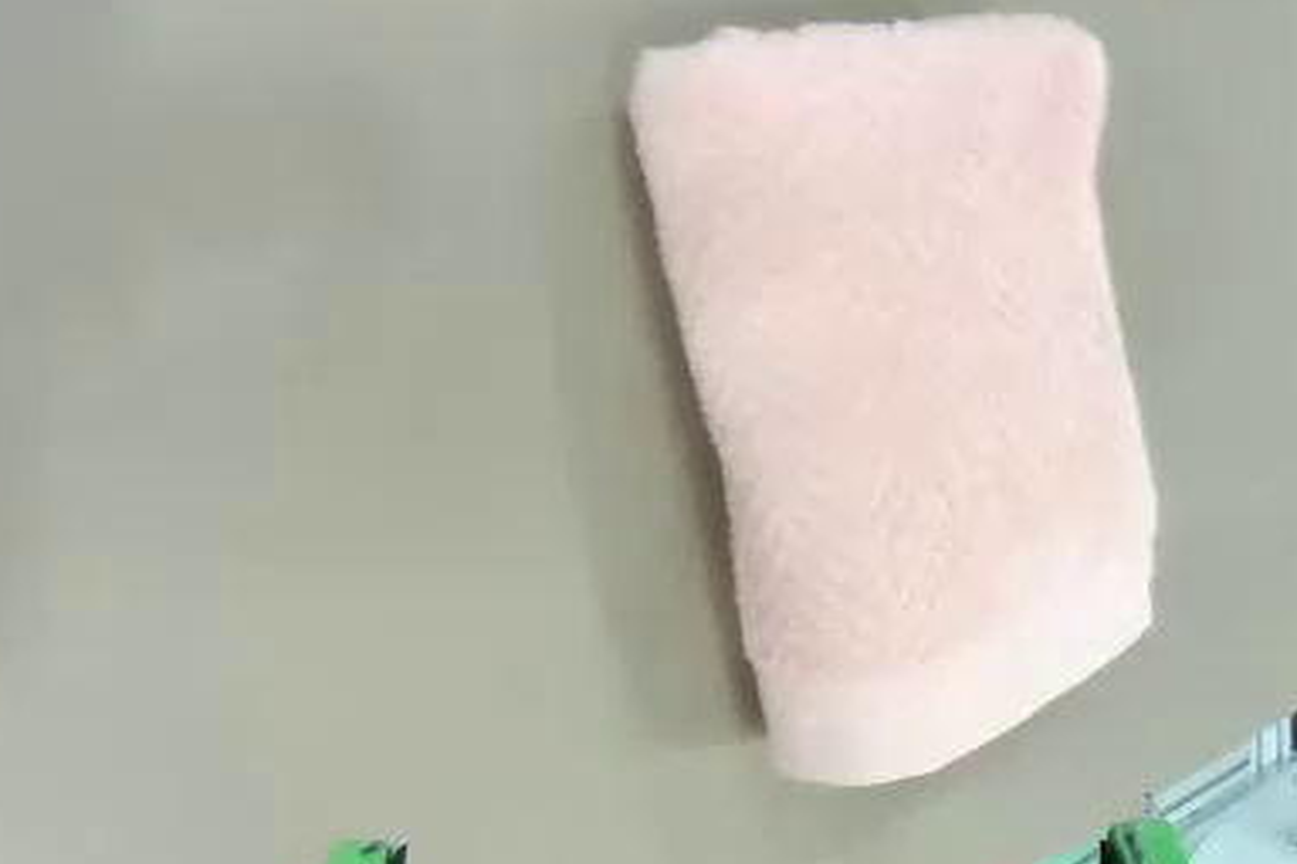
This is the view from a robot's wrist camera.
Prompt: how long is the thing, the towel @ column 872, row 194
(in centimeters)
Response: around 25.1 cm

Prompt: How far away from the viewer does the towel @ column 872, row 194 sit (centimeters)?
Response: around 39.0 cm

